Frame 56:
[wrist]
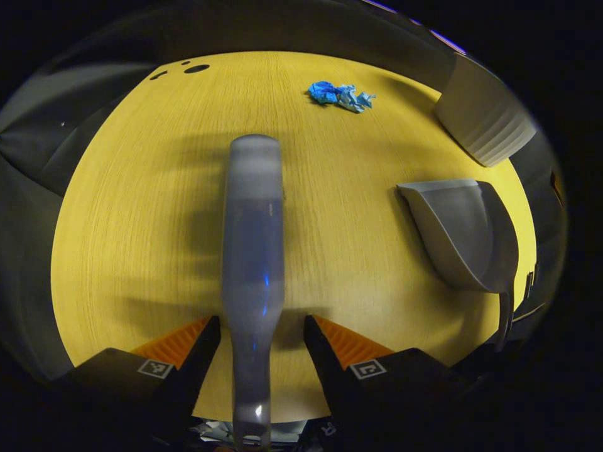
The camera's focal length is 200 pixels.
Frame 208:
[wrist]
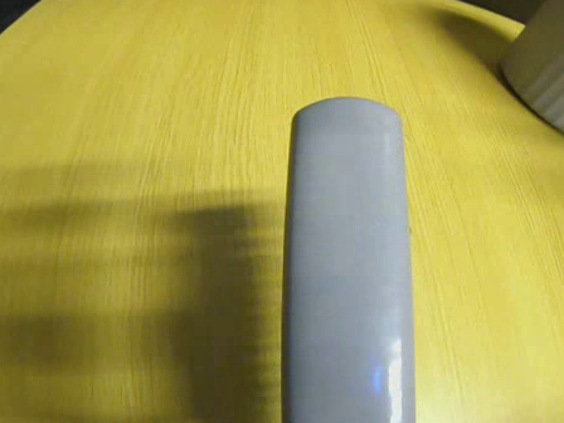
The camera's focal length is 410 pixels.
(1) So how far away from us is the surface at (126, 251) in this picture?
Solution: 0.20 m
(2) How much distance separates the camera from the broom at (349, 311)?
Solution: 0.10 m
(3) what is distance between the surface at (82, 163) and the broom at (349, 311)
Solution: 0.20 m
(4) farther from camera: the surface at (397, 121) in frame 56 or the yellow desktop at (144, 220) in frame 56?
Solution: The surface at (397, 121) in frame 56
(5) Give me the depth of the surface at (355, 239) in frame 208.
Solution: 0.11 m
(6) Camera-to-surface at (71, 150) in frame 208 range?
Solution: 0.23 m
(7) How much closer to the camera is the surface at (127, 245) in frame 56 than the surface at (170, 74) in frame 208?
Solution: 0.15 m
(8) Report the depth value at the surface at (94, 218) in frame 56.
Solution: 0.13 m
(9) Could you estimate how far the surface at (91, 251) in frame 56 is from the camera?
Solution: 0.12 m
